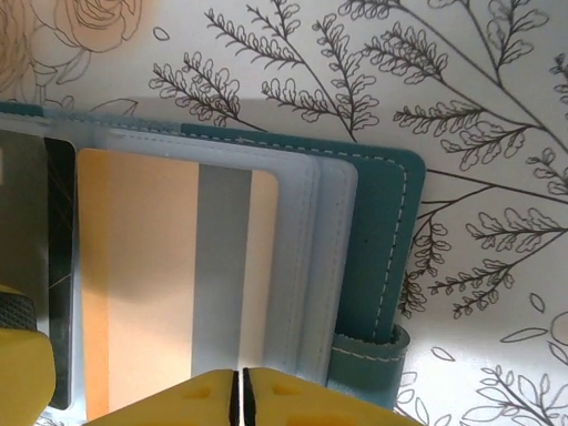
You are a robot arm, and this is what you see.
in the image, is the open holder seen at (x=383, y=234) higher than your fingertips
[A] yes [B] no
A
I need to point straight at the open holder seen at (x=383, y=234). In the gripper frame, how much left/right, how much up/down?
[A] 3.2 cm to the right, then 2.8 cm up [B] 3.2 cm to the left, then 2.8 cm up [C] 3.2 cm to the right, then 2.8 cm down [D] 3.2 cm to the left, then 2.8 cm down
A
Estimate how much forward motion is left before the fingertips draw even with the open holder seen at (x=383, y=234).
1.7 cm.
